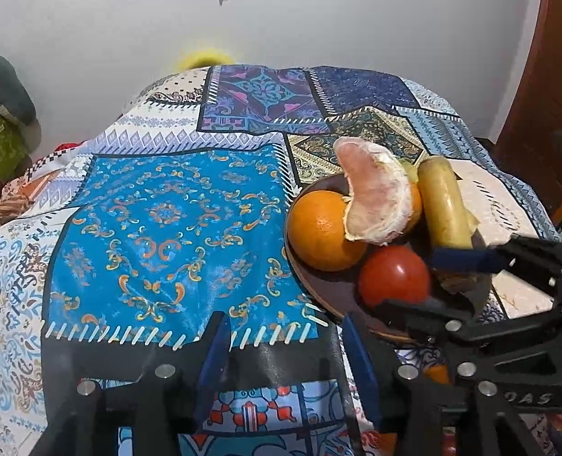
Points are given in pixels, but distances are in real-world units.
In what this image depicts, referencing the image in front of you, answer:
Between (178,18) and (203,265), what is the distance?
117.7 cm

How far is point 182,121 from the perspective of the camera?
0.367 m

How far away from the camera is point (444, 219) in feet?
0.624

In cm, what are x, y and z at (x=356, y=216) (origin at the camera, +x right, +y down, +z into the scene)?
(5.0, -0.8, 18.1)

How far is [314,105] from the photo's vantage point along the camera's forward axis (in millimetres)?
456

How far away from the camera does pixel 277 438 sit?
0.129 metres

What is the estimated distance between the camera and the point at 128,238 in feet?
0.676

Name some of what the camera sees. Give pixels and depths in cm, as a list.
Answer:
- peeled banana (442, 204): 19.4 cm
- red tomato (394, 275): 16.9 cm
- dark round plate (333, 293): 19.5 cm

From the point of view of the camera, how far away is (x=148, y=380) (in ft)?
0.218

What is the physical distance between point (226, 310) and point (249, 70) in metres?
0.482

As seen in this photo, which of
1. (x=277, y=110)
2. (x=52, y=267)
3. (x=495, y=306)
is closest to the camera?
(x=52, y=267)

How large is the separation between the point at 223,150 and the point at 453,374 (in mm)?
333

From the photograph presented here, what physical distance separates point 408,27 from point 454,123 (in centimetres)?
106.8

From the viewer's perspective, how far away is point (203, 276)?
0.670ft

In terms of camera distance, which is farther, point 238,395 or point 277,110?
point 277,110

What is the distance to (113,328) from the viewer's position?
0.160 m

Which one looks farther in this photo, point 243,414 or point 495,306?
point 495,306

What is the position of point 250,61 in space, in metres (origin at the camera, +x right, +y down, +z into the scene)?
(-0.141, -0.756, 1.094)
